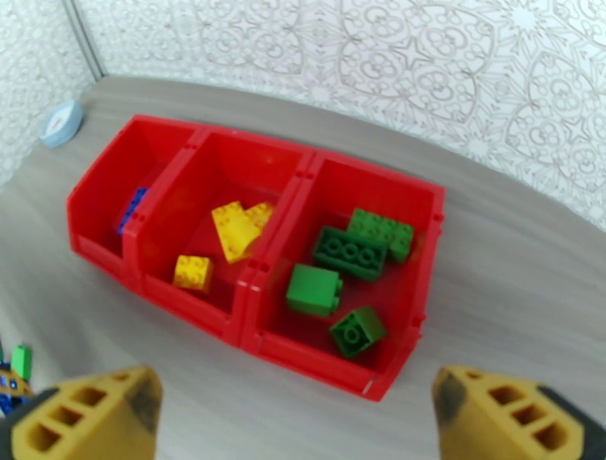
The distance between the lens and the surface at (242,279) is twenty-two centimetres.
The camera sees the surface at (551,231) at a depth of thirty-one centimetres.
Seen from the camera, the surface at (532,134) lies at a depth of thirty-one centimetres.
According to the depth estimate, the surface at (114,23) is forty-six centimetres from the camera.
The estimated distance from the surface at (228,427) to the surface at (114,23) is seventy-three centimetres.
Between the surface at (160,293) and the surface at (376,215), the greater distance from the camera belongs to the surface at (376,215).
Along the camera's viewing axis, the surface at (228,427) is twenty-three centimetres out.
